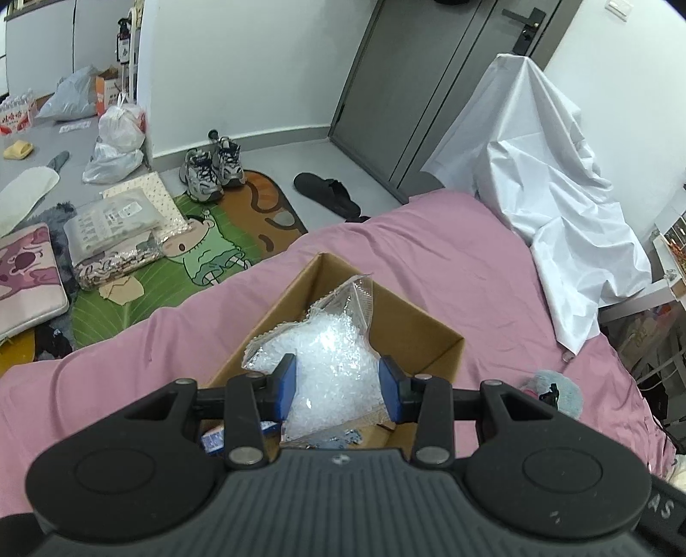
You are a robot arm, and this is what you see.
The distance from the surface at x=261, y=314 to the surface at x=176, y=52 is 101.5 centimetres.
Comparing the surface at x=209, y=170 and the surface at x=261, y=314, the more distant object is the surface at x=209, y=170.
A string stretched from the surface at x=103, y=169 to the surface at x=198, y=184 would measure 40.4 centimetres.
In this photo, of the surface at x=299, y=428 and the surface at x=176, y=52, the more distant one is the surface at x=176, y=52.
